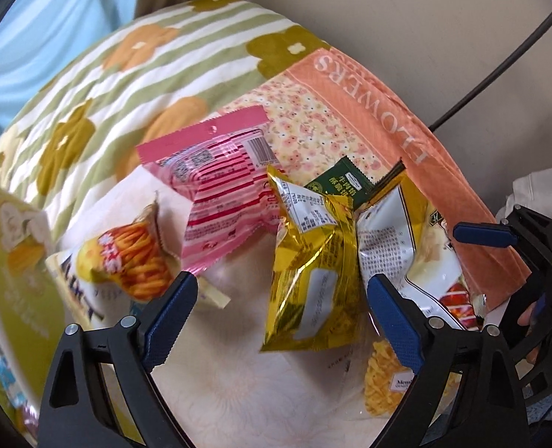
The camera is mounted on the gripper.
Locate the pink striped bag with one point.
(224,193)

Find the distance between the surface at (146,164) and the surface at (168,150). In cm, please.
About 2.0 centimeters

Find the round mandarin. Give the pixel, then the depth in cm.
Can't see any round mandarin

